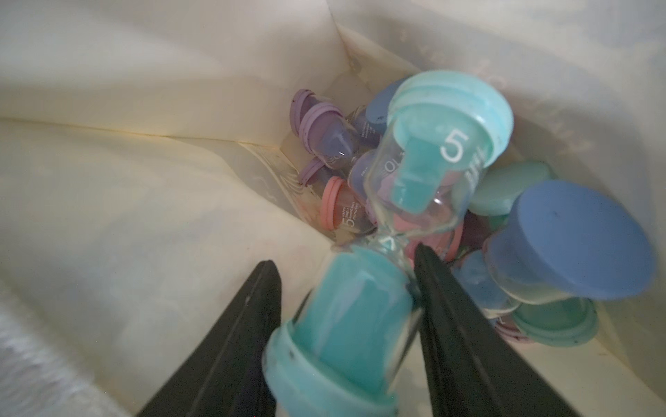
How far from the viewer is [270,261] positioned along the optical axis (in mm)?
91

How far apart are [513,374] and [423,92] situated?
80 millimetres

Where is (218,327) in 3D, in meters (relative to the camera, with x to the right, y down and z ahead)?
(-0.031, 0.032, 0.064)

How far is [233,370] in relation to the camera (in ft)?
0.197

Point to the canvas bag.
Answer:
[144, 180]

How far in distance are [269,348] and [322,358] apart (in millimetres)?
19

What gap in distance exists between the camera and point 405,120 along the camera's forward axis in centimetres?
8.9

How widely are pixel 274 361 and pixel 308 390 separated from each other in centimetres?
1.4

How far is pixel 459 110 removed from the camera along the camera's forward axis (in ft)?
0.258

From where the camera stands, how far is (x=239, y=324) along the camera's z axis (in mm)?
64

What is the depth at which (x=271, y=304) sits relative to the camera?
0.084 metres

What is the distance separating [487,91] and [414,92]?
24 mm

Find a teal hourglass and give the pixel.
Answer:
[364,306]

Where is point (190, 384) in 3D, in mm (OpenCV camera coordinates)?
(-31, 38, 51)

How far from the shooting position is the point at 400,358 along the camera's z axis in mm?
74

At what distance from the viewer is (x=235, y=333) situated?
0.062 m
